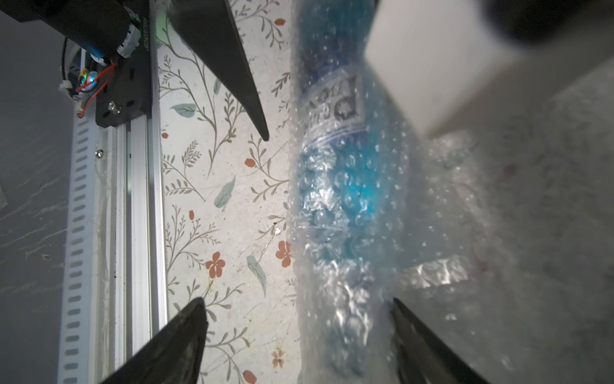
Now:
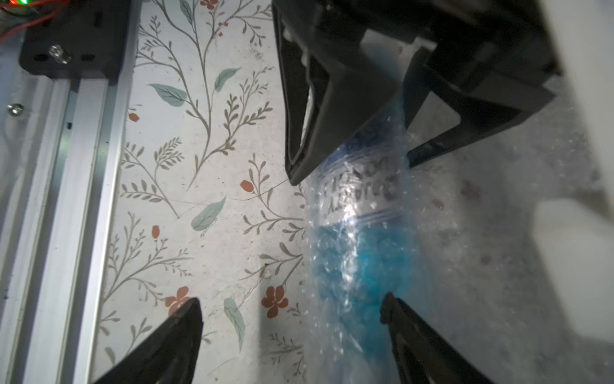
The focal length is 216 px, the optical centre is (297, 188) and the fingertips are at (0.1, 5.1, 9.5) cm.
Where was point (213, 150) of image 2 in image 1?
[220, 142]
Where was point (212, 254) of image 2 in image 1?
[232, 223]
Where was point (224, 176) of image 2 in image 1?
[232, 159]
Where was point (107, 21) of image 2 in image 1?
[137, 73]
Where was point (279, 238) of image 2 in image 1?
[282, 199]
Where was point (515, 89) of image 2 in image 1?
out of view
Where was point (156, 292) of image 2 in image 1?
[199, 259]
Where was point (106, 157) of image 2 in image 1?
[153, 170]
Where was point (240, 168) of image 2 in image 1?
[242, 150]
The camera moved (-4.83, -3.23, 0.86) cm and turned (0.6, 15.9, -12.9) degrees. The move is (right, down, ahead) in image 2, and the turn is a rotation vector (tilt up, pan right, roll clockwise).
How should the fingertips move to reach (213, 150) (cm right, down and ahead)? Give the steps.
Match in image 1: (220, 142)
Lens distortion: small
Without the rotation = (220, 142) rotated by (-0.6, -15.9, 12.9) degrees = (159, 112)
Parallax in x = 159 − 213 = -54 px
Pixels from centre = 159 − 297 = -138 px
Depth = (focal length × move right − pixels from centre × move ahead) ÷ parallax = (216 × (-4.83) − (-138) × 0.86) ÷ (-54) = (-1043.28 − (-118.68)) ÷ (-54) = -924.6 ÷ (-54) = 17.1 cm
Right of the camera ≈ -6.7 cm
Down from the camera ≈ -2.8 cm
Offset = (right, down, depth) − fingertips = (-6.7, -2.8, 17.1) − (0.1, 5.1, 9.5) = (-6.8, -7.9, 7.6) cm
Between the fingers? no
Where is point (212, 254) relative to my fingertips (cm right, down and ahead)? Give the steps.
Match in image 1: (232, 223)
Lens distortion: small
Without the rotation = (232, 223) rotated by (-0.6, -15.9, 12.9) degrees = (151, 205)
Parallax in x = 151 − 212 = -61 px
Pixels from centre = 151 − 297 = -146 px
Depth = (focal length × move right − pixels from centre × move ahead) ÷ parallax = (216 × (-4.83) − (-146) × 0.86) ÷ (-61) = (-1043.28 − (-125.56)) ÷ (-61) = -917.72 ÷ (-61) = 15.0 cm
Right of the camera ≈ -5.9 cm
Down from the camera ≈ 4.3 cm
Offset = (right, down, depth) − fingertips = (-5.9, 4.3, 15.0) − (0.1, 5.1, 9.5) = (-6.0, -0.8, 5.5) cm
Between the fingers? no
